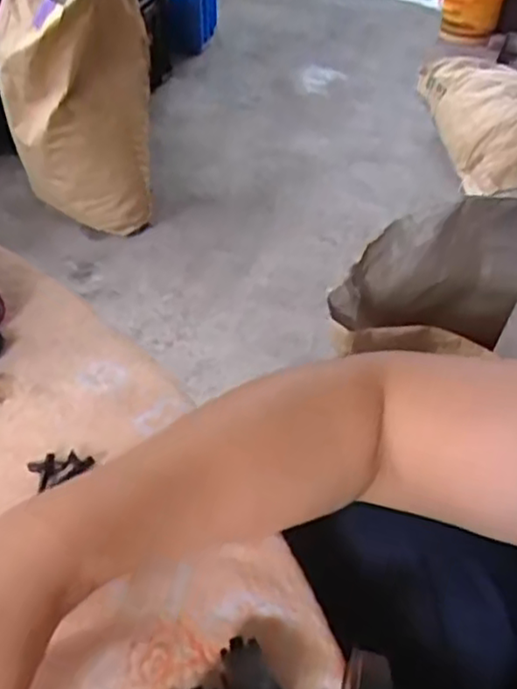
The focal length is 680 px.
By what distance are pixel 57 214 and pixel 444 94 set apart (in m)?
1.279

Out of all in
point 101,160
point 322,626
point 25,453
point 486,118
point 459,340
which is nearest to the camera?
point 322,626

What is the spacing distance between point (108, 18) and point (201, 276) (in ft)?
1.708

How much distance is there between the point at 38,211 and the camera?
60.75 inches

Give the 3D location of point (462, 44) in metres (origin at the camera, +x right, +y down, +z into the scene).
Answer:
(0.608, -0.891, 2.085)

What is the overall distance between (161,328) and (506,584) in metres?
1.153

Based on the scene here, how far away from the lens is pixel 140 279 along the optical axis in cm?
145.6

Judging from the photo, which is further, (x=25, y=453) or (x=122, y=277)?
(x=122, y=277)

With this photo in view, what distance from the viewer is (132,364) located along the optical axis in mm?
408

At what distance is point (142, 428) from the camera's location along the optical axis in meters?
0.366

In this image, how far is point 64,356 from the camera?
40.3 centimetres

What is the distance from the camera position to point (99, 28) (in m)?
1.199

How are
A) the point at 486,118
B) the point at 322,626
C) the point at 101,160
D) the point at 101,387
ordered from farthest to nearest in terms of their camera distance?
1. the point at 486,118
2. the point at 101,160
3. the point at 101,387
4. the point at 322,626

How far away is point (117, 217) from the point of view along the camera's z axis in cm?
150.7

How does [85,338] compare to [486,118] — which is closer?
[85,338]

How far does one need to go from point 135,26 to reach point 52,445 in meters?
1.082

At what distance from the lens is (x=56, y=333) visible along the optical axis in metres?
0.419

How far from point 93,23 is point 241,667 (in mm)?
1169

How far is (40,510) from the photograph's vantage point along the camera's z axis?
250mm

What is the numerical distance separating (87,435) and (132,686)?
0.135 meters

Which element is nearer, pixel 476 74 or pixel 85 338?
pixel 85 338

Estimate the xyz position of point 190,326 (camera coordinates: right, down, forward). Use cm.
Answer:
(-14.8, -3.8, 147.8)

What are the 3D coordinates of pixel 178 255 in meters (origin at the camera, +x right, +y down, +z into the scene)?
(-0.178, -0.195, 1.513)
